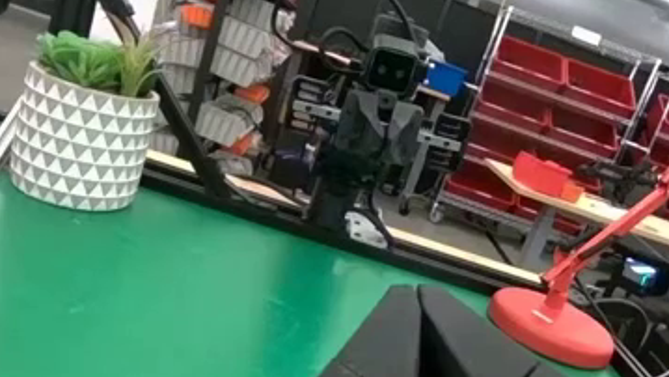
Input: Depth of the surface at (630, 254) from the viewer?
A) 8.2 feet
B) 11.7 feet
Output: B)
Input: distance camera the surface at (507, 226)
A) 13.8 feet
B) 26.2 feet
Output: A)
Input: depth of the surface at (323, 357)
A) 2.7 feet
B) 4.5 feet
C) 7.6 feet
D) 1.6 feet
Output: D)
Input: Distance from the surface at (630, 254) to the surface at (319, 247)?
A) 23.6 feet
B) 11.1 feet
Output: B)
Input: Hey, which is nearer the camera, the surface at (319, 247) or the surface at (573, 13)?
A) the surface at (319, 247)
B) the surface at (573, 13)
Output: A)
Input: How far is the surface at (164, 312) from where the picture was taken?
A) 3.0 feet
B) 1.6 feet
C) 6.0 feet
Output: B)
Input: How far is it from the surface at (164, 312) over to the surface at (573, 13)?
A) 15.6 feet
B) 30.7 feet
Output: A)
